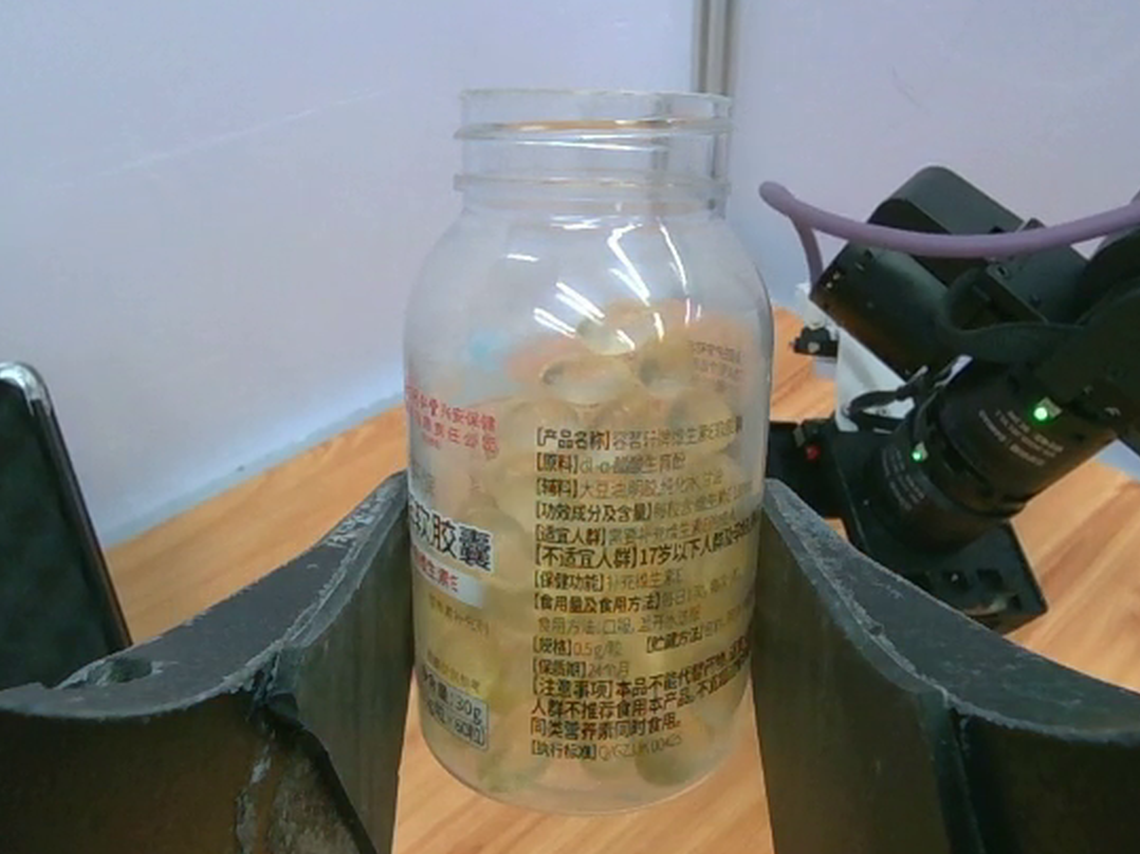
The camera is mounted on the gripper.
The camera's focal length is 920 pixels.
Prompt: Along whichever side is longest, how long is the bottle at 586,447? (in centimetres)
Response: 8.8

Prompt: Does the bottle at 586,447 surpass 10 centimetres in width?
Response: no

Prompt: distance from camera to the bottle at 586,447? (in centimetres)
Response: 10.5

